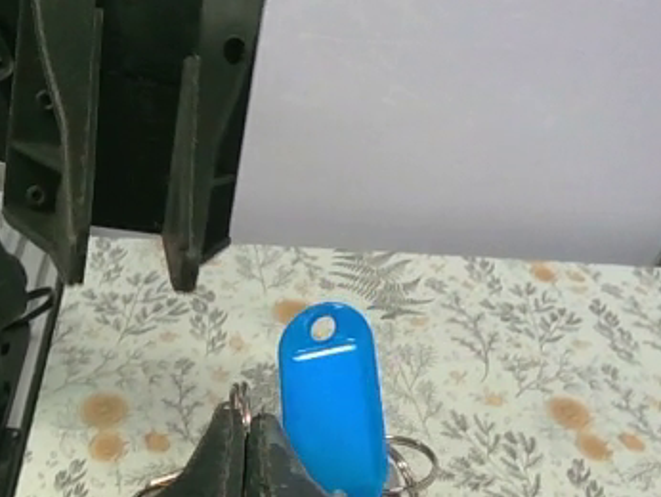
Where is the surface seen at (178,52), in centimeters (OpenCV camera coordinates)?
(-4.9, -6.2, 24.3)

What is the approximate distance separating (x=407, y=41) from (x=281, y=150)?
0.553 ft

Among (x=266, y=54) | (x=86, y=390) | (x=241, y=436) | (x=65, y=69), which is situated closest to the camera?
(x=241, y=436)

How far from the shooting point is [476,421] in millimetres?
646

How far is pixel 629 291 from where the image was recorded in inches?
33.89

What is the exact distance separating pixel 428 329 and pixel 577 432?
0.550 ft

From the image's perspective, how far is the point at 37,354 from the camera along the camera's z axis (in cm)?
62.5

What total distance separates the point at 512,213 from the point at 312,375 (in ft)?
2.618

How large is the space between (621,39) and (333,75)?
293mm

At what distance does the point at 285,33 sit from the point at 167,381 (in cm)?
36.3

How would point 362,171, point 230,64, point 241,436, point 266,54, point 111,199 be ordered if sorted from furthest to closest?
point 362,171 → point 266,54 → point 111,199 → point 230,64 → point 241,436

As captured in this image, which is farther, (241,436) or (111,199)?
(111,199)

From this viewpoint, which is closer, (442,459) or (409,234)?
(442,459)

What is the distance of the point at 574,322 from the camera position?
79.3 cm

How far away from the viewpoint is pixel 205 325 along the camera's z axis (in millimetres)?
696

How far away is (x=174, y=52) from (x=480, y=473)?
1.511 feet

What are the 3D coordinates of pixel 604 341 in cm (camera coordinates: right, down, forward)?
(27.4, 9.5, 77.5)

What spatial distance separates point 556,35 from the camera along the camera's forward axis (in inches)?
31.58

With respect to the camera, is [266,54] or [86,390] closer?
[86,390]

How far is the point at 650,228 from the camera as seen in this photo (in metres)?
0.951

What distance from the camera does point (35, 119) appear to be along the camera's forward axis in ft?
0.747

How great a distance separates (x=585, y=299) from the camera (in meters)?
0.835

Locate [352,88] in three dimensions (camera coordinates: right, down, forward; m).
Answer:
(0.020, -0.162, 0.802)
